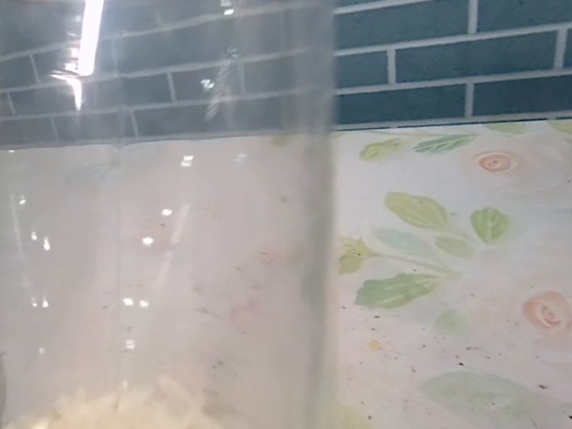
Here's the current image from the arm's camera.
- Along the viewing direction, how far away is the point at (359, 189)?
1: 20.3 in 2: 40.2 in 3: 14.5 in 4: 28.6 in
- 1: 20.3 in
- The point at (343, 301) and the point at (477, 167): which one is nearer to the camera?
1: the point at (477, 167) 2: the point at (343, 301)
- 2: the point at (343, 301)
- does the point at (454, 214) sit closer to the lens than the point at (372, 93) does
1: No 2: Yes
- 2: Yes
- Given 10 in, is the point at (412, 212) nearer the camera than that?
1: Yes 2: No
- 2: No
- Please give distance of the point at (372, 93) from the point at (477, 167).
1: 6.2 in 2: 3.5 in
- 1: 6.2 in
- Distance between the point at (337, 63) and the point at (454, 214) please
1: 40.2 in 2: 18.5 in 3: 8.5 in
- 3: 8.5 in
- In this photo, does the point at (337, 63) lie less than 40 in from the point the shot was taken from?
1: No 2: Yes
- 2: Yes
